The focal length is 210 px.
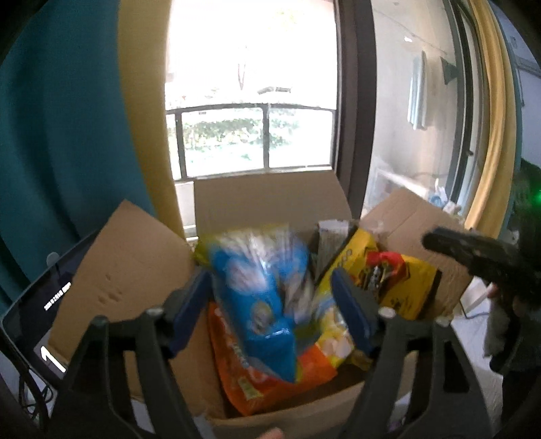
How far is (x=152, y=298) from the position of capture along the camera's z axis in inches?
5.82

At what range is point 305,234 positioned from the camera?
32.4 centimetres

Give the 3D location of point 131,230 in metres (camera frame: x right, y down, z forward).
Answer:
(-0.141, 0.012, 0.182)

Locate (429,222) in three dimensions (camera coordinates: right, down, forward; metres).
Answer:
(0.243, 0.005, 0.246)

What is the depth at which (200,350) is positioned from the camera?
16.5 centimetres

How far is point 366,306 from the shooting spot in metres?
0.077

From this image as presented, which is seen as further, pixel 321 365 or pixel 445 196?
pixel 445 196

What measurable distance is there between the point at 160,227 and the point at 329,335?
24.1 cm

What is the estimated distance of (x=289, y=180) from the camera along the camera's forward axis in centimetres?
35.2

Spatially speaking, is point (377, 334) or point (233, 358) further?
point (233, 358)

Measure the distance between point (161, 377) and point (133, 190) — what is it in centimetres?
24.2

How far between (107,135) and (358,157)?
0.445 metres

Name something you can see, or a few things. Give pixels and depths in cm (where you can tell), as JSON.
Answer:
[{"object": "clear packet", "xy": [331, 240]}, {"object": "yellow bag", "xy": [399, 280], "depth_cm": 21.9}, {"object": "blue snack bag", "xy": [257, 287]}, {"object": "dark tablet", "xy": [34, 304]}, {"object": "orange bag", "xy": [257, 382], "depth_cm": 16.2}, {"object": "open cardboard box", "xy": [271, 199], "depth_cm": 33.2}]

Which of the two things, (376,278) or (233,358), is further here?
(376,278)

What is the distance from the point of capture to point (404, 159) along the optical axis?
4.880 ft

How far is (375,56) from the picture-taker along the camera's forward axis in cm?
30.0

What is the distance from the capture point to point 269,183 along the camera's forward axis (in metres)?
0.344

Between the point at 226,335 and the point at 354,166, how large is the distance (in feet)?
1.309
